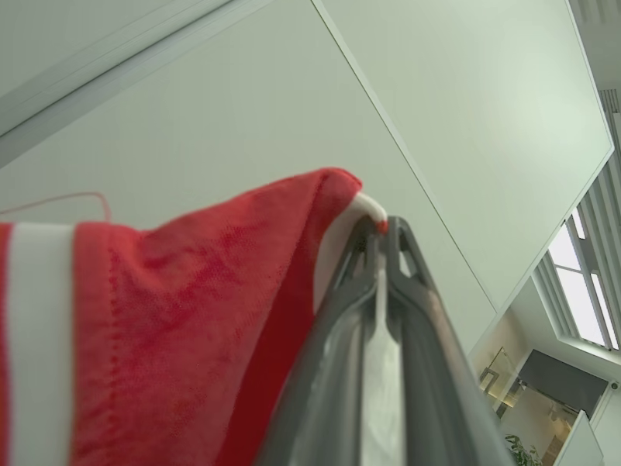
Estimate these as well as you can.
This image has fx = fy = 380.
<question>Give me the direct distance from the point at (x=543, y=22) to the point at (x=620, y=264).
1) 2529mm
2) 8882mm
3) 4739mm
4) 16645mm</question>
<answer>1)</answer>
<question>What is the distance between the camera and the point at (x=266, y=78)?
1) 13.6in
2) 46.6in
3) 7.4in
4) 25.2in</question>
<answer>4)</answer>
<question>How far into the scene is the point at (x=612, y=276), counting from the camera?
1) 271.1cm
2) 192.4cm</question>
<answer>1)</answer>
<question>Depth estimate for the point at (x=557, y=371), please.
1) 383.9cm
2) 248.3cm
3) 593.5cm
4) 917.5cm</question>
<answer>1)</answer>
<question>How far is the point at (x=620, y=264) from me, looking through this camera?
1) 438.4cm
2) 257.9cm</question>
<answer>2)</answer>
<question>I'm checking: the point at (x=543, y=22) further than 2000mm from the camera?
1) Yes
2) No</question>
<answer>2)</answer>
